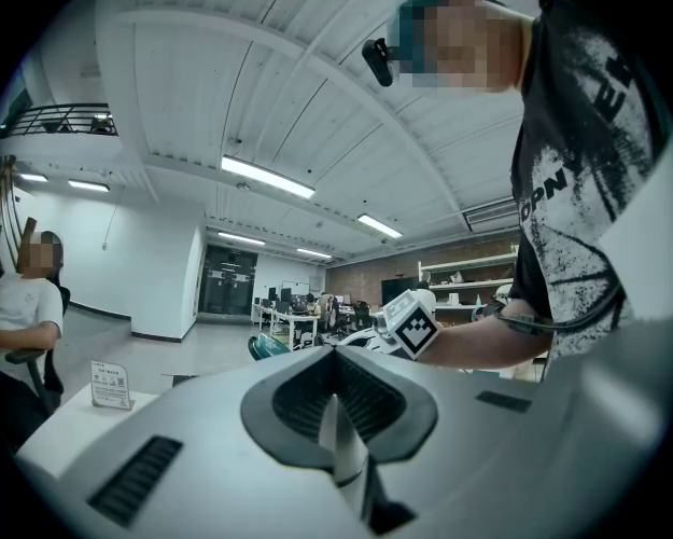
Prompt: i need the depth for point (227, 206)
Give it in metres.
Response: 2.912 m

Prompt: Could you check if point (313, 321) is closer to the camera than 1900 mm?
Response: no

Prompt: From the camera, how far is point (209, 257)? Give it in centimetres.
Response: 426.3 cm

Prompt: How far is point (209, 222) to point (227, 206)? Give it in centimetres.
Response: 100.7 cm

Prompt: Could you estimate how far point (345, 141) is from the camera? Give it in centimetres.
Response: 161.8 cm

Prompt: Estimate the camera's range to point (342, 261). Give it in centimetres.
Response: 540.9 cm

